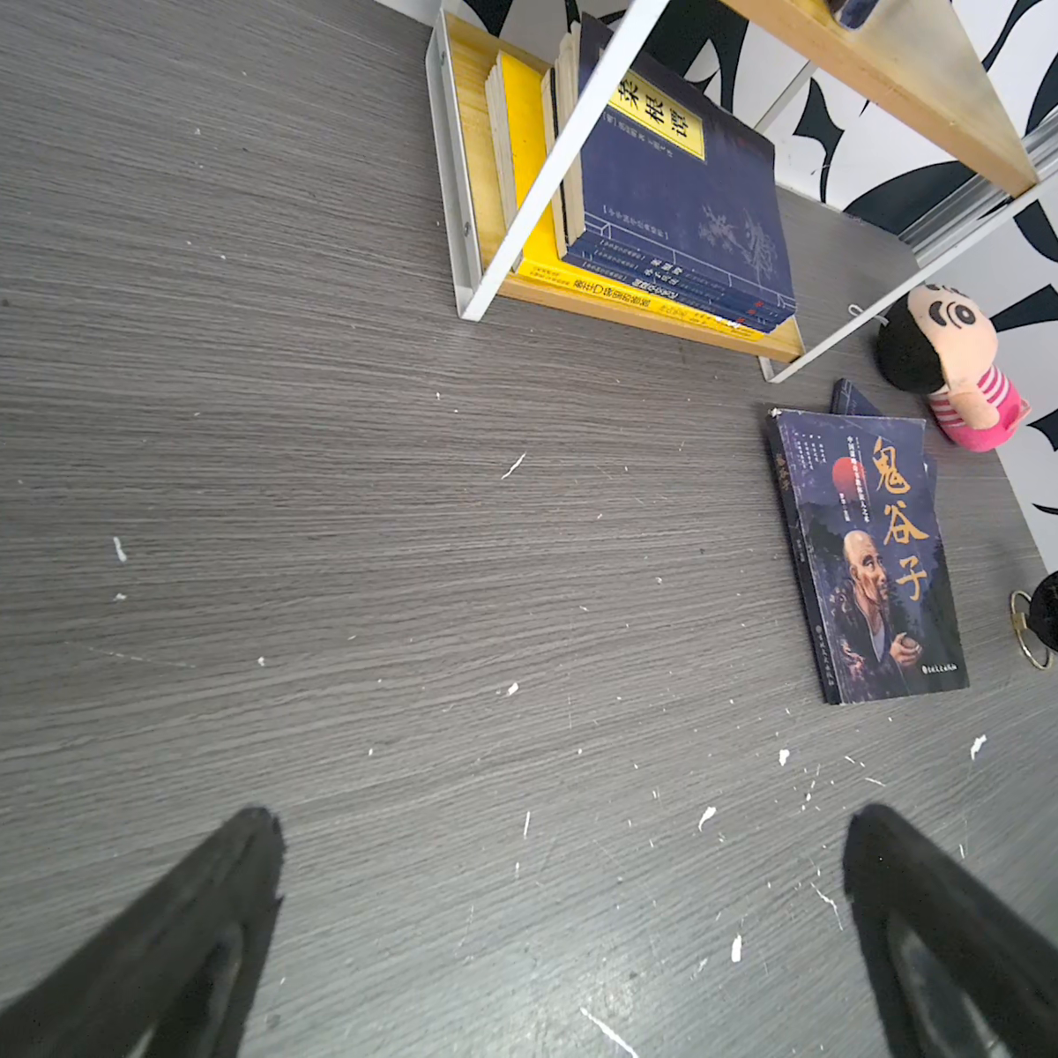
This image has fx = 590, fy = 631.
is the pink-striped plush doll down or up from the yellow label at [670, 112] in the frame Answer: down
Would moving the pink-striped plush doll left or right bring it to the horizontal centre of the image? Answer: left
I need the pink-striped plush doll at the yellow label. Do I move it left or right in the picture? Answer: left
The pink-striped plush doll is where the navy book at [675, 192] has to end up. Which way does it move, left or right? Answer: right
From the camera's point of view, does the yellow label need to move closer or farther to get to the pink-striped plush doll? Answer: farther
